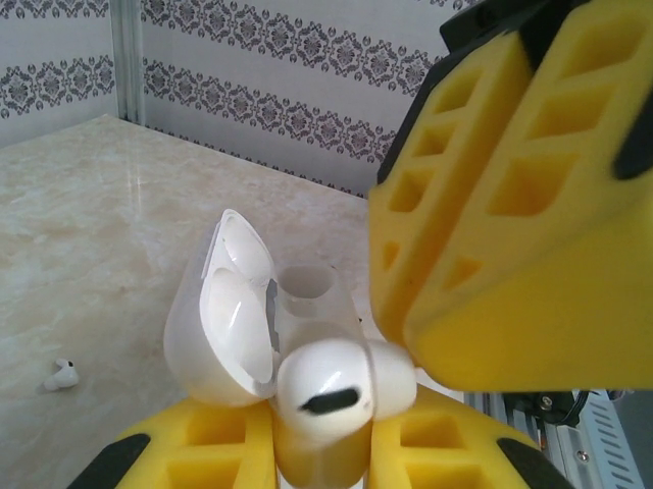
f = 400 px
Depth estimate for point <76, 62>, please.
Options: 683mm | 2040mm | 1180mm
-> 683mm
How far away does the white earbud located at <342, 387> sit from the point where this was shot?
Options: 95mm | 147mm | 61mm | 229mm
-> 61mm
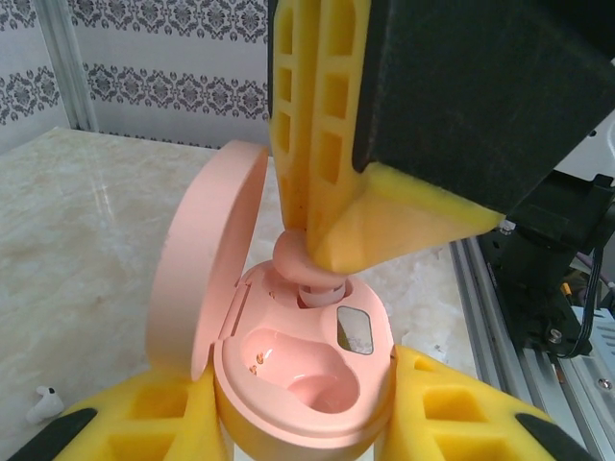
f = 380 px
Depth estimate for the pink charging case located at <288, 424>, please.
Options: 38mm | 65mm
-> 65mm
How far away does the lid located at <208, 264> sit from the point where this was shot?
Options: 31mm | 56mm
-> 56mm
